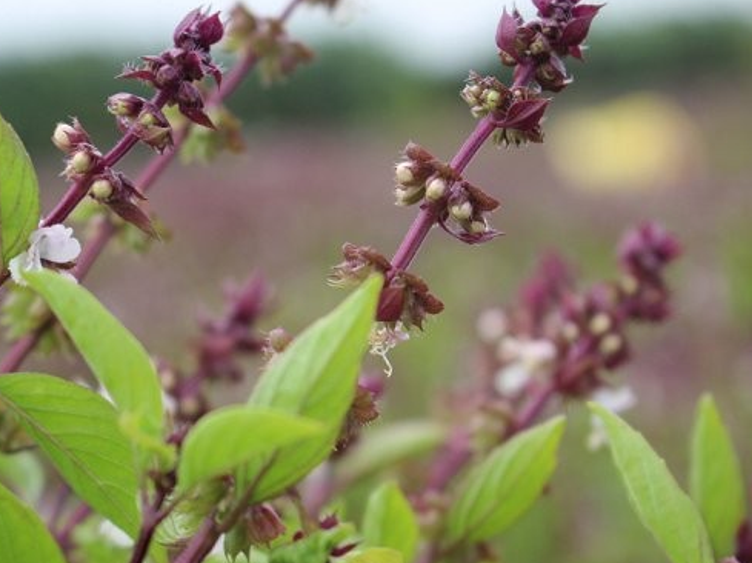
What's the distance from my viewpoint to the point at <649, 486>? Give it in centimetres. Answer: ~31.4 cm
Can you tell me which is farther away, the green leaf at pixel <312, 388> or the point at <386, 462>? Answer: the point at <386, 462>
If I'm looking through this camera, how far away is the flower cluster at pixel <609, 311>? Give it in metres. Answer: ~0.409 m
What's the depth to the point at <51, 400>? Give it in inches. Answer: ~11.7 in
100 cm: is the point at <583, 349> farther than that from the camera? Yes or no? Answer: no
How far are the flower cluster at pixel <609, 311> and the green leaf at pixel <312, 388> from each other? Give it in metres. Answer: ~0.154 m
